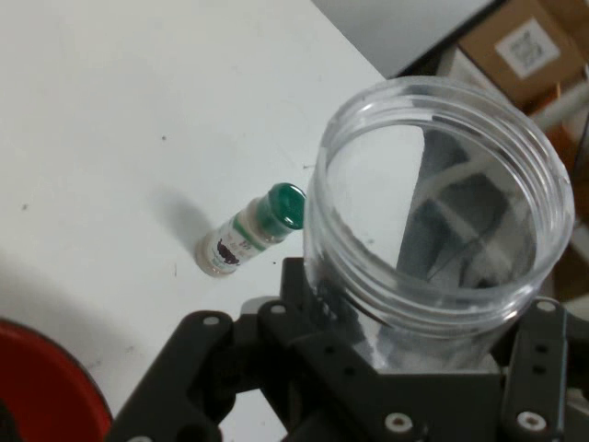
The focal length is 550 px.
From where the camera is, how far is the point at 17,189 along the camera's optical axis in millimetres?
381

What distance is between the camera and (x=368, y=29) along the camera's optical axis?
0.879m

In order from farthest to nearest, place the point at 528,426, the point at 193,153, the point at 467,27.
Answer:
the point at 467,27
the point at 193,153
the point at 528,426

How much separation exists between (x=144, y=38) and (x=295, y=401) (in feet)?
1.534

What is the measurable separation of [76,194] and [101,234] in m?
0.034

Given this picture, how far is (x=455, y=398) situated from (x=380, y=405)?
21mm

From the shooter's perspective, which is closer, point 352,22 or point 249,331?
point 249,331

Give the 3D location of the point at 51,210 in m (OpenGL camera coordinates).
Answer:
(-0.169, 0.007, -0.389)

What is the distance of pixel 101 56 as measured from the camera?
18.77 inches

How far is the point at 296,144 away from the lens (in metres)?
0.596

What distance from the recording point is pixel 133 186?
44.0 centimetres

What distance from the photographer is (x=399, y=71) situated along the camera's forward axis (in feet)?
3.023

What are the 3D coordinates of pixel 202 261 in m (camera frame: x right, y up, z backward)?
(-0.073, -0.032, -0.441)

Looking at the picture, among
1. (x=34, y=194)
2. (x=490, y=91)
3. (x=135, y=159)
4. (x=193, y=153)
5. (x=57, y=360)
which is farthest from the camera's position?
(x=490, y=91)

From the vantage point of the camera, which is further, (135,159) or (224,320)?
(135,159)

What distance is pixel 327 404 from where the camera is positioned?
10.5cm

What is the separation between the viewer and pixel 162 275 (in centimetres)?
42.2

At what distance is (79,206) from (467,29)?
667mm

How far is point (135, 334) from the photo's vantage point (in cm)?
38.9

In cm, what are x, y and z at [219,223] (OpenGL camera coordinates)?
(-6.5, -0.3, -48.0)

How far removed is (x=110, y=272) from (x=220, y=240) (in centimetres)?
8.2

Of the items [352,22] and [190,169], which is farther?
[352,22]

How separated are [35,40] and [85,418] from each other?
11.80 inches
